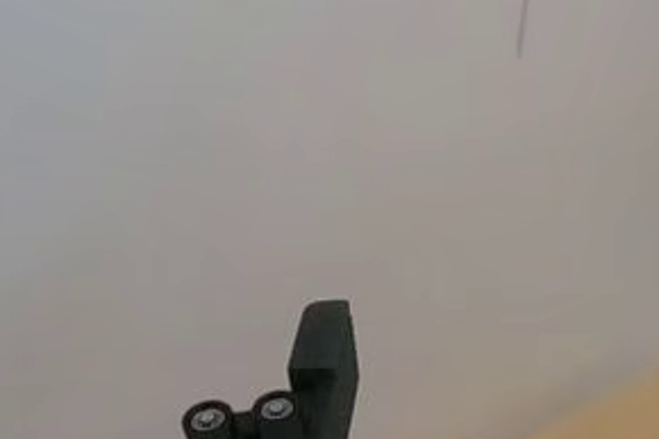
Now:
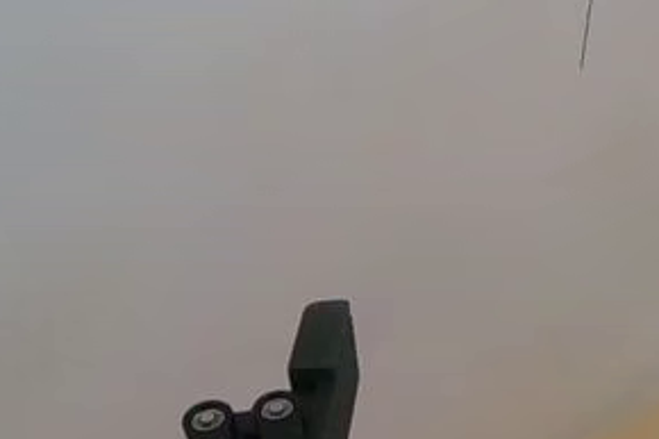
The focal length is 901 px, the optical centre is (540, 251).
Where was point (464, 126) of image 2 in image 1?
[395, 112]
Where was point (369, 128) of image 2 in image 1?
[291, 114]
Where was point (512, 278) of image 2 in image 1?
[447, 272]
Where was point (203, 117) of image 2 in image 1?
[104, 100]
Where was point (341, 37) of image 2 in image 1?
[259, 15]
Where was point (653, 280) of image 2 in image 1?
[595, 272]
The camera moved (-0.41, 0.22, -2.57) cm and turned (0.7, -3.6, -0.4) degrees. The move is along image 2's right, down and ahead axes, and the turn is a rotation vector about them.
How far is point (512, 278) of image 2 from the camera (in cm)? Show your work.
In image 1: (447, 272)
Lens distortion: small
With the camera's turn undone = (447, 272) rotated by (-0.7, 3.6, 0.4) degrees = (504, 282)
Parallax in x = 504 − 512 = -8 px, too small to triangulate
Depth ≈ 58.9 cm
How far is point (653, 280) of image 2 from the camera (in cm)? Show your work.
In image 1: (595, 272)
Lens distortion: small
With the camera's turn undone = (595, 272) rotated by (-0.7, 3.6, 0.4) degrees = (652, 284)
Parallax in y = 284 − 280 = 4 px, too small to triangulate
Depth ≈ 70.2 cm
